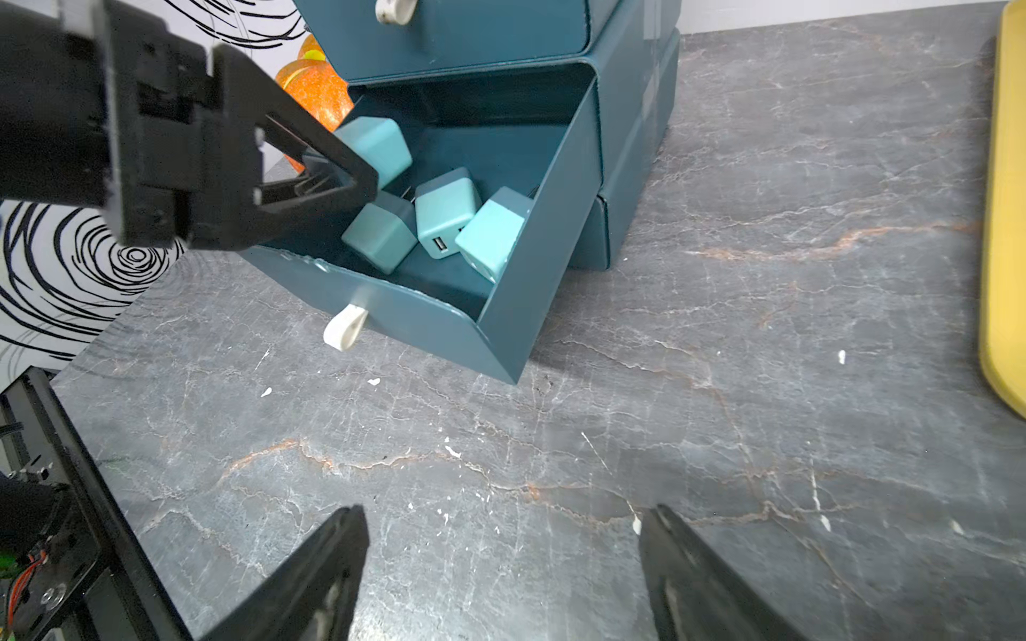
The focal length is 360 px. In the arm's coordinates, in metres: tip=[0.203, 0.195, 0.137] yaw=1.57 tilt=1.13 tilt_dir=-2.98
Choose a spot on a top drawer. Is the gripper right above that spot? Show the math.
Top drawer: at (457, 32)
Spot straight below the gripper: (581, 567)
Gap right in the picture ≈ -0.012 m
Gap up in the picture ≈ 0.211 m
Picture right, in the arm's axes = (cos(yaw), sin(yaw)) = (cos(1.57), sin(1.57)) = (0.001, 1.000)
Picture up, in the arm's axes = (-sin(yaw), cos(yaw)) = (-1.000, 0.001)
Move = gap right · picture right + gap up · picture up = -0.012 · (0.001, 1.000) + 0.211 · (-1.000, 0.001) = (-0.211, -0.012) m
New position = tip + move = (0.203, 0.195) + (-0.211, -0.012) = (-0.008, 0.183) m
Distance to move = √((-0.211)² + (-0.012)²) = 0.211 m
Lined up (within 0.02 m)? 0.211 ≥ 0.02, so no
